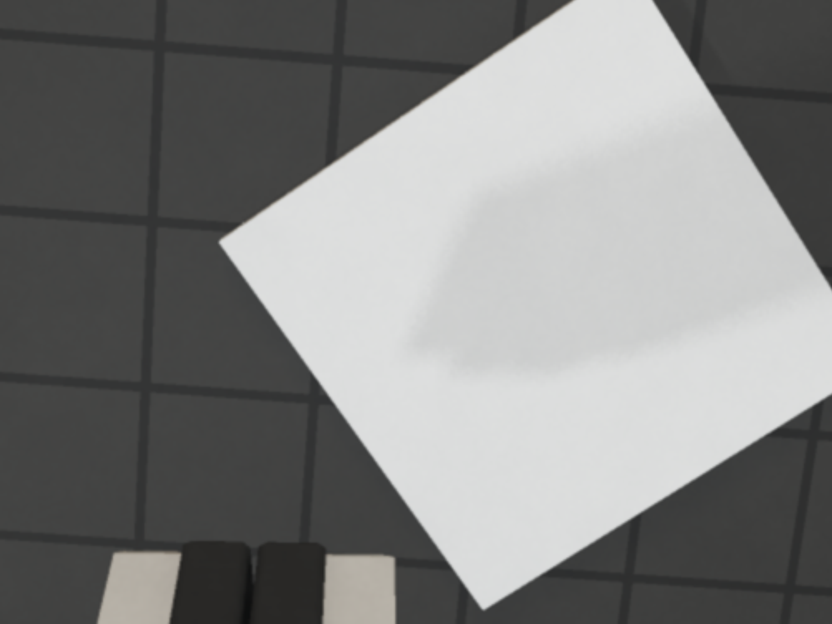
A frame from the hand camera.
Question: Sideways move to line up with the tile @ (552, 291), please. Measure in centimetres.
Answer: right by 3.2

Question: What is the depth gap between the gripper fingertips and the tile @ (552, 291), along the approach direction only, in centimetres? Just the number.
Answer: 3.5

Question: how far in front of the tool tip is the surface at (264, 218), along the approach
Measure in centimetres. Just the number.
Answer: 3.8

